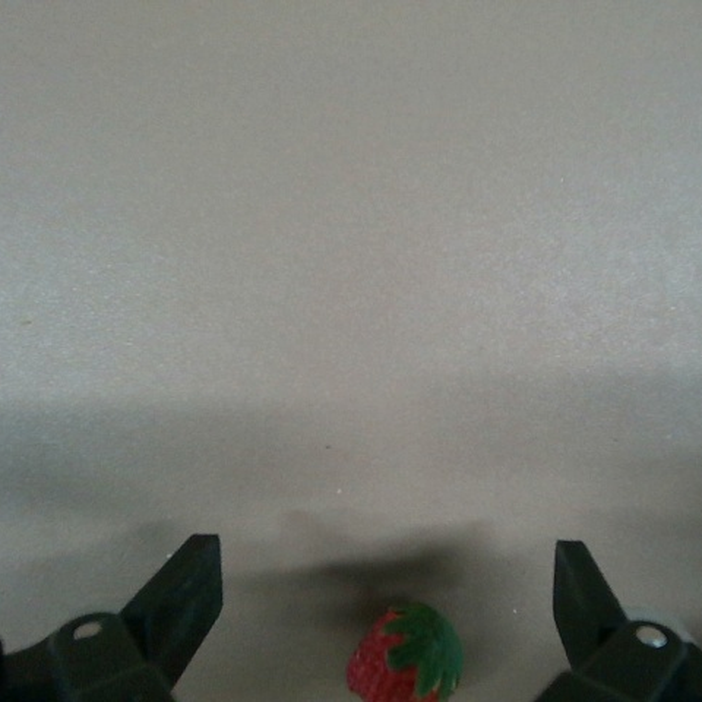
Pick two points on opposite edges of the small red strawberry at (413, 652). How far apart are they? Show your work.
True span ≈ 3.2 cm
Edges: (354, 652), (461, 652)
Span in the image = 461 - 354 = 107 px
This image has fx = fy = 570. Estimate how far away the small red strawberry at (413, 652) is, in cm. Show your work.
Distance = focal length · true span / span in the image = 570 · 3.2 / 107 = 17.0 cm
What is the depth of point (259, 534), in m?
0.178
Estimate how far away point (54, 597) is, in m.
0.171
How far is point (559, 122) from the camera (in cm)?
18.8
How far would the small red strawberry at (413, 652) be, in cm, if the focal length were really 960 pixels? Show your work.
Distance = focal length · true span / span in the image = 960 · 3.2 / 107 = 28.7 cm
